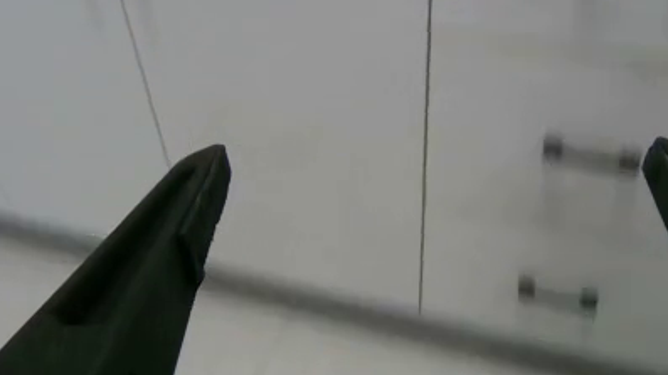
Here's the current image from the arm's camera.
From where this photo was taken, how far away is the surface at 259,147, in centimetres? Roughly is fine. approx. 75 centimeters
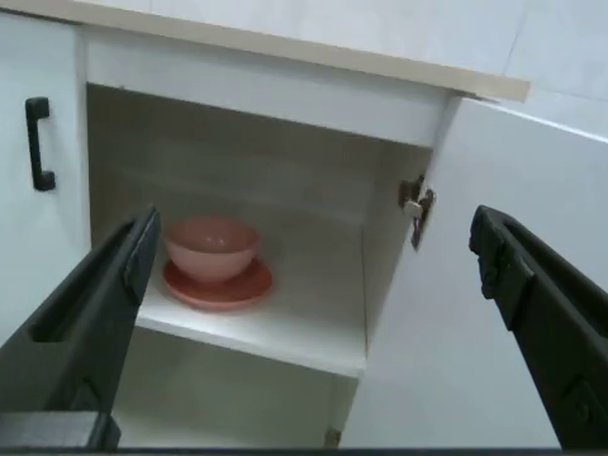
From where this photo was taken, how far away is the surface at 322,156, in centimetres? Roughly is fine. approx. 87 centimeters
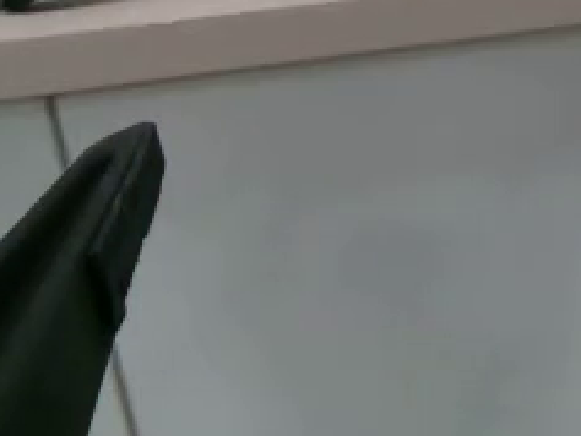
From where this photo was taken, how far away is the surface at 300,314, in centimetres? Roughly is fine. approx. 30 centimeters
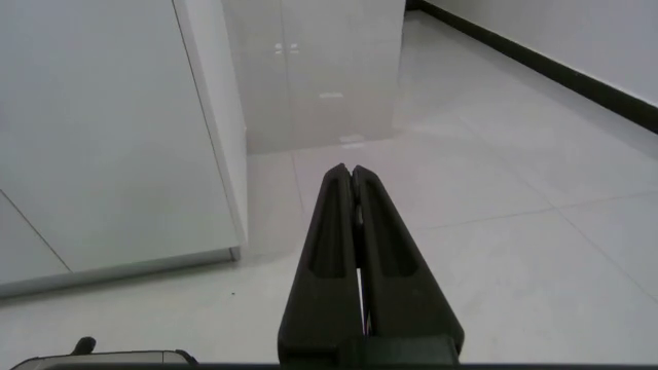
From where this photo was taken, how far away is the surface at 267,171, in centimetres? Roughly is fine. approx. 115 centimeters
